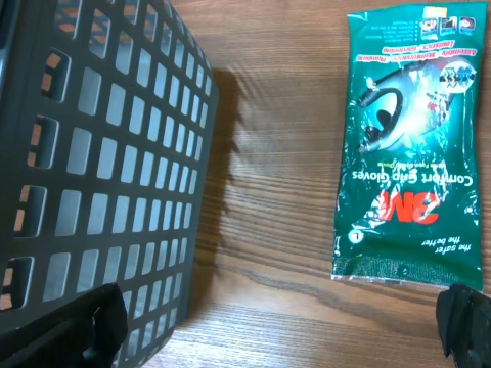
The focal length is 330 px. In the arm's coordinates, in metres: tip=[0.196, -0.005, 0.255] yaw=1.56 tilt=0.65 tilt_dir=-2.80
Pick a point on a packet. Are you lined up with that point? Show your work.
Packet: at (409, 202)
Going straight down, the gripper lands at: (346, 253)
Offset right in the image ≈ 0.063 m
Offset up in the image ≈ 0.052 m
Image right, in the arm's axes = (cos(yaw), sin(yaw)) = (cos(1.56), sin(1.56)) = (0.011, 1.000)
Image up, in the arm's axes = (-sin(yaw), cos(yaw)) = (-1.000, 0.011)
Move = offset right · image right + offset up · image up = 0.063 · (0.011, 1.000) + 0.052 · (-1.000, 0.011) = (-0.051, 0.064) m
New position = tip + move = (0.196, -0.005) + (-0.051, 0.064) = (0.145, 0.059) m
Distance to move = √((-0.051)² + 0.064²) = 0.082 m
Lined up (within 0.02 m)? 0.082 ≥ 0.02, so no
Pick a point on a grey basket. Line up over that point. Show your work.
Grey basket: at (91, 107)
Going straight down, the gripper lands at: (346, 253)
Offset right in the image ≈ -0.135 m
Offset up in the image ≈ 0.093 m
Image right, in the arm's axes = (cos(yaw), sin(yaw)) = (cos(1.56), sin(1.56)) = (0.011, 1.000)
Image up, in the arm's axes = (-sin(yaw), cos(yaw)) = (-1.000, 0.011)
Move = offset right · image right + offset up · image up = -0.135 · (0.011, 1.000) + 0.093 · (-1.000, 0.011) = (-0.094, -0.134) m
New position = tip + move = (0.196, -0.005) + (-0.094, -0.134) = (0.102, -0.139) m
Distance to move = √((-0.094)² + (-0.134)²) = 0.164 m
Lined up already (within 0.02 m)? 0.164 ≥ 0.02, so no
